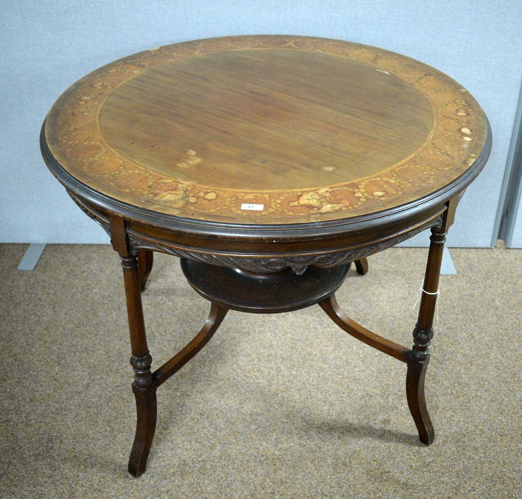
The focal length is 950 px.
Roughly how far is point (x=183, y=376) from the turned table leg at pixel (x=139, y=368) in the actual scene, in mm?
363
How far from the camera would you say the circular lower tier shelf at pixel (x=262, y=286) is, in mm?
2100
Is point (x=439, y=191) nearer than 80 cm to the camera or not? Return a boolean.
false
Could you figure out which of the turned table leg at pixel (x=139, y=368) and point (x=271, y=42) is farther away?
point (x=271, y=42)
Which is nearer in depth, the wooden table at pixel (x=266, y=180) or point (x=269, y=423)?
wooden table at pixel (x=266, y=180)
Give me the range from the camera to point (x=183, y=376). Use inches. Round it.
93
